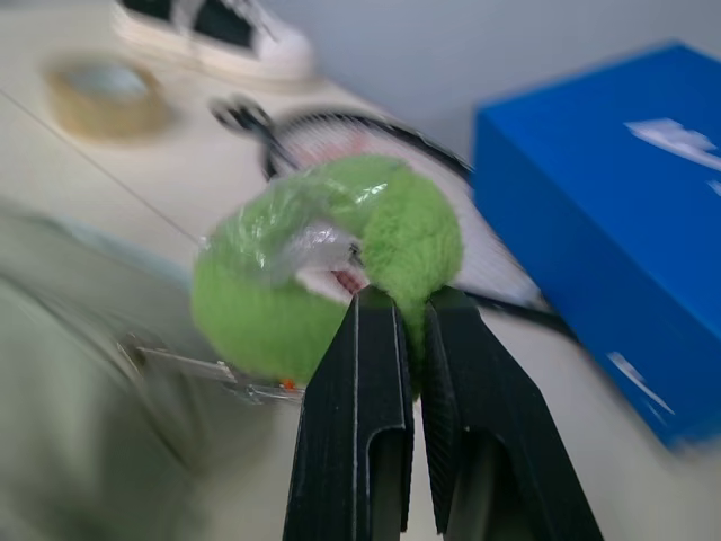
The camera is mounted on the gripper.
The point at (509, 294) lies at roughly 36 centimetres from the camera.
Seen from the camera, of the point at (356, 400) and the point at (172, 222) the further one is the point at (172, 222).
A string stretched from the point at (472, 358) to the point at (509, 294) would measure 31 centimetres.
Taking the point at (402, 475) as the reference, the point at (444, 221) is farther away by 3 centimetres.
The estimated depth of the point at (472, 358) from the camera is 7 centimetres.
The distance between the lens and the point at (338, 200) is 11 centimetres.
